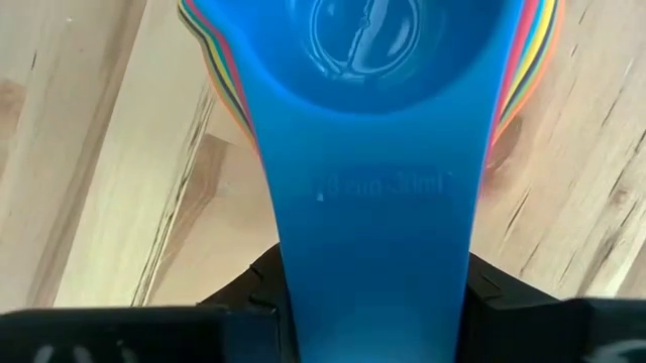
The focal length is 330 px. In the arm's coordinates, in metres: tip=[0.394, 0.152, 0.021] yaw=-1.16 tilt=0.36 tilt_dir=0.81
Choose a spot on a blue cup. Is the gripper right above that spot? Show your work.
Blue cup: at (364, 120)
Where the gripper would land: (360, 238)
Offset right in the image ≈ 0.003 m
Offset up in the image ≈ 0.030 m
Image right, in the arm's axes = (cos(yaw), sin(yaw)) = (cos(-1.16), sin(-1.16)) = (0.399, -0.917)
Image up, in the arm's axes = (-sin(yaw), cos(yaw)) = (0.917, 0.399)
Move = offset right * image right + offset up * image up = 0.003 * (0.399, -0.917) + 0.030 * (0.917, 0.399) = (0.029, 0.009) m
New position = tip + move = (0.394, 0.152) + (0.029, 0.009) = (0.423, 0.161) m
Length of the move = sqrt(0.029^2 + 0.009^2) = 0.030 m
Lined up (within 0.02 m)? 0.030 >= 0.02, so no
